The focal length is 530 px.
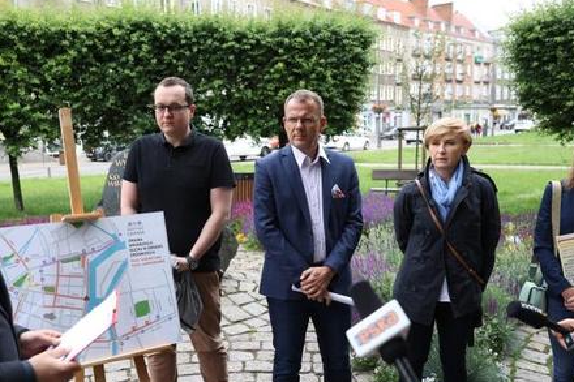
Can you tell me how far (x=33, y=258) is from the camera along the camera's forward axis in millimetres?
2735

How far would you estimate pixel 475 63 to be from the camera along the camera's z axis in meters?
82.0

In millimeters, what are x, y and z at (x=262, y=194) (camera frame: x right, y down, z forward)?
(-166, 29, 3588)

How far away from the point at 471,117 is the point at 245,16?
73.1m

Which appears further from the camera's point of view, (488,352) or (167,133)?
(488,352)

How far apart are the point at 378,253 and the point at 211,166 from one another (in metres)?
3.75

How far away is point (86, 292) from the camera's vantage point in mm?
2852

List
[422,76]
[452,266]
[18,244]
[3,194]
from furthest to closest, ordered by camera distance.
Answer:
[422,76] > [3,194] > [452,266] > [18,244]

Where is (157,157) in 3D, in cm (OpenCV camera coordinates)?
(-91, -24, 371)

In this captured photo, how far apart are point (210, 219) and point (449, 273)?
164 centimetres

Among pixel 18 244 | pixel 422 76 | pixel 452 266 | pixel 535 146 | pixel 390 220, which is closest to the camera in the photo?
pixel 18 244

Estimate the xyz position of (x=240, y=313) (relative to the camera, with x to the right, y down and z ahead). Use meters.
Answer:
(-0.57, 1.50, 6.37)

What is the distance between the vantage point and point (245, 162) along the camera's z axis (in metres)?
29.3

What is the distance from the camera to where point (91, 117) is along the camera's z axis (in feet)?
40.7

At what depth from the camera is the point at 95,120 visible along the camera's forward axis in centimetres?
1257

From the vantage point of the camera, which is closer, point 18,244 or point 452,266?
point 18,244

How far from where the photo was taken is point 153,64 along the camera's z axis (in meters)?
12.4

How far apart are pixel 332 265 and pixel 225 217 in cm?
84

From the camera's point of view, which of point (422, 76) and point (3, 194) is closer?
point (3, 194)

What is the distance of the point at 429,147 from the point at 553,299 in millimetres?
1347

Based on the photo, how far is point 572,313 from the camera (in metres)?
3.60

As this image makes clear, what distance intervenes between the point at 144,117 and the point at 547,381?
1016 cm

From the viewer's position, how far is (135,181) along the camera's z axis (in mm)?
3782
